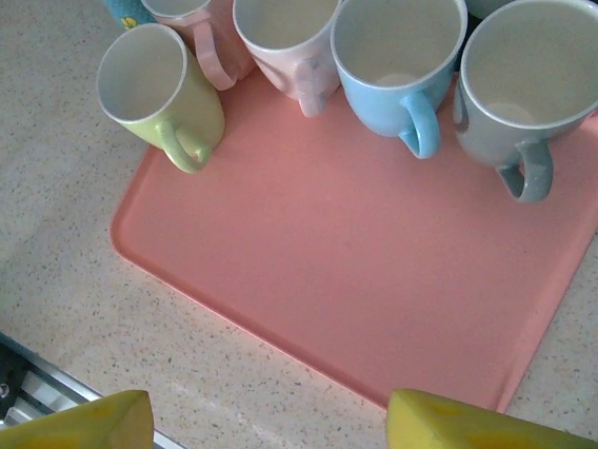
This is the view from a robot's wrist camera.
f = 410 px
Which edge should a side-to-side scan start from, left or right, if the pink-handled mug at pixel x=203, y=21 is meant to come ahead of the pale blue mug at pixel x=395, y=47? -> left
From the camera's view, the space between the pink-handled mug at pixel x=203, y=21 and the pale blue mug at pixel x=395, y=47 lies on which side of the pale blue mug at pixel x=395, y=47, right or left? -> left
If this photo were mirrored left to right, would the part of the pink tray at pixel x=395, y=271 end up on the right half? -> no
